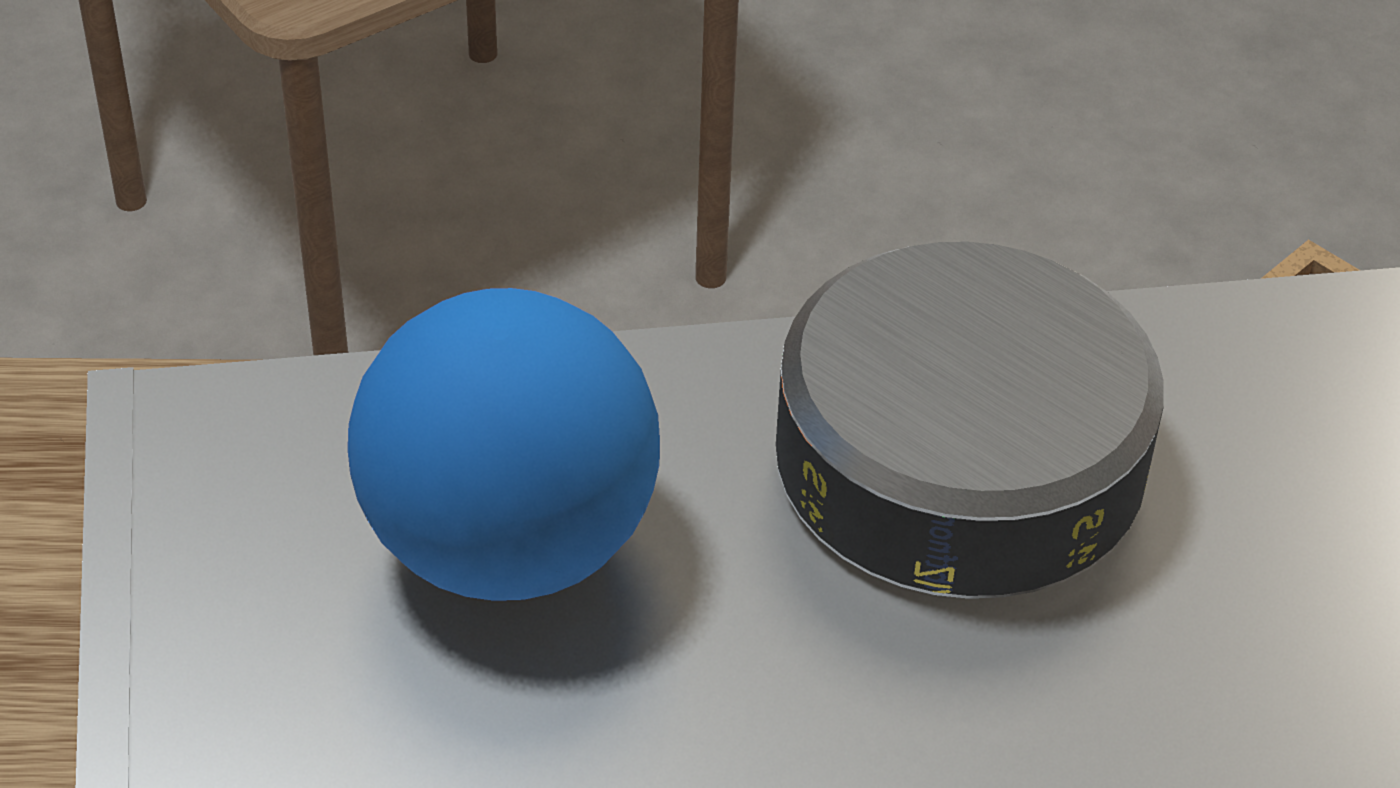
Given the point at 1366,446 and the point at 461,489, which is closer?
the point at 461,489

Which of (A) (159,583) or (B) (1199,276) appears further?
(B) (1199,276)

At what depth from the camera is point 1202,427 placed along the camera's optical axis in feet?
2.015

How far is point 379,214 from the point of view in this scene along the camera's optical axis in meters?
2.388

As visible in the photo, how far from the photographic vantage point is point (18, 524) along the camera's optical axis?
1.315 meters

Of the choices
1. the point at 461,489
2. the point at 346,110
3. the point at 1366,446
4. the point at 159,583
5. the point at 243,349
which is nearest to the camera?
the point at 461,489

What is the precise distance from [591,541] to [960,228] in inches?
74.06

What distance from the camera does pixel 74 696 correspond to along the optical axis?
1243 millimetres

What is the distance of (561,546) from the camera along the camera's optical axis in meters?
0.537

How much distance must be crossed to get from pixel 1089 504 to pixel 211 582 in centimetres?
19.2

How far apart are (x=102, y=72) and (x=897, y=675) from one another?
71.86 inches

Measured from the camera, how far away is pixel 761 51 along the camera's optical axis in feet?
8.413

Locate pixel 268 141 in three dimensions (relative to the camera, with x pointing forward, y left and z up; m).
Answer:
(2.454, 0.405, 0.237)

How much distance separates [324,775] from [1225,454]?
0.725 feet

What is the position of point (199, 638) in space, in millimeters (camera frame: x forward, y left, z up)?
(564, 108, -53)

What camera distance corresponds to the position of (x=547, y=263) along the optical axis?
2.349 metres

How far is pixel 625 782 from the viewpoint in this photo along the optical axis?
1.773 ft
